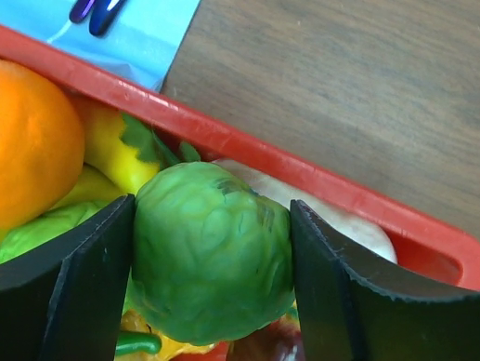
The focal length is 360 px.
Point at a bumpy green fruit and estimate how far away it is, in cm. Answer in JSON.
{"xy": [211, 280], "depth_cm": 11.7}
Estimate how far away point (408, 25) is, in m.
0.230
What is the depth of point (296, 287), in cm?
12.7
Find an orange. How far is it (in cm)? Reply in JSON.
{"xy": [6, 130], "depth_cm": 14.0}
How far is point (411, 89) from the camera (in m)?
0.236
